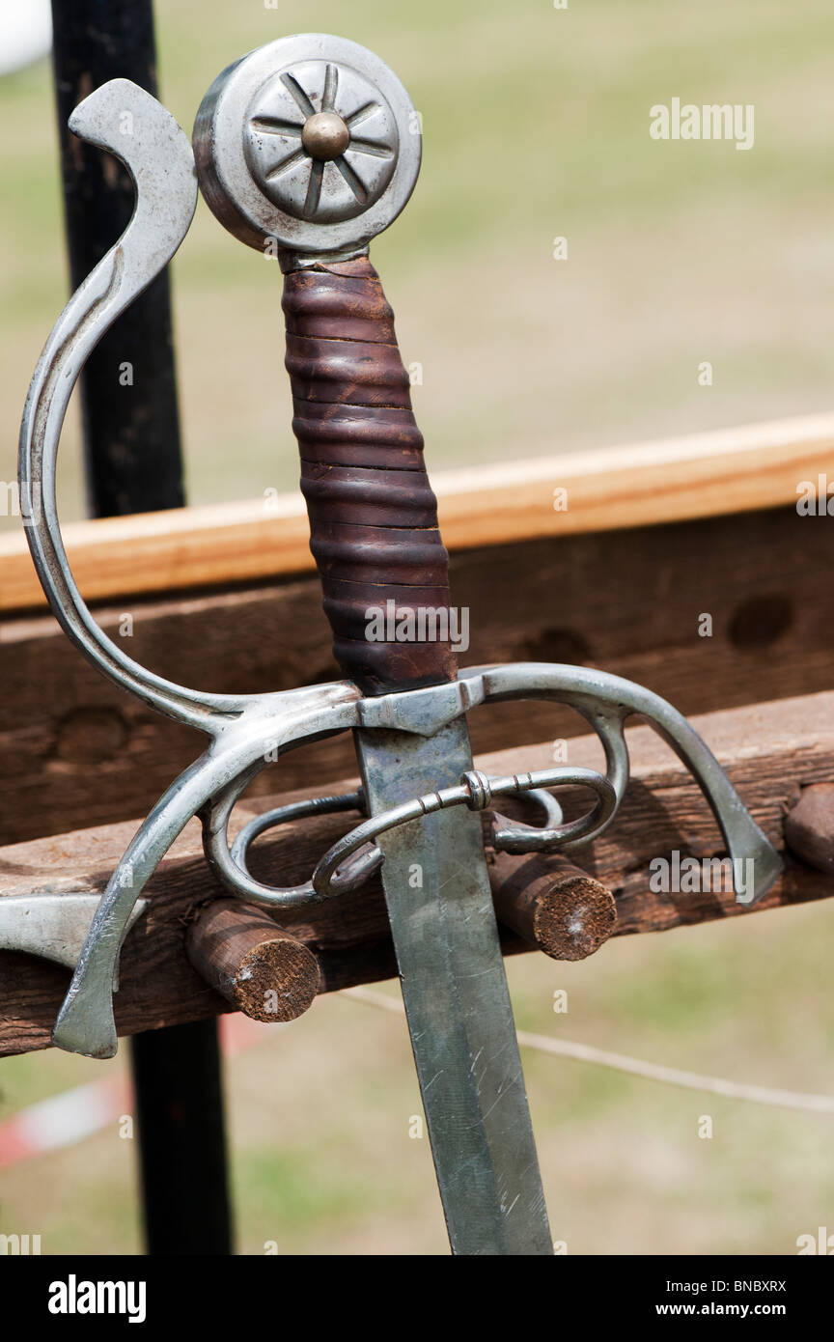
How wide does the hand have to open to take the wooden peg seen at 254,961?
A) 2.1 cm
B) 0.2 cm
C) 0.4 cm
D) 1.0 cm
Answer: A)
Longest visible extent of the swept hilt loop seen at 365,833?
A) 4.3 cm
B) 14.2 cm
C) 9.6 cm
D) 6.4 cm
Answer: C)
Give me the depth of the sword hilt seen at 344,356.
A) 38.9 cm
B) 83.0 cm
C) 56.8 cm
Answer: C)
how far is it the wooden peg seen at 254,961 to the sword hilt seen at 344,356
A) 9.6 cm
B) 14.3 cm
Answer: B)
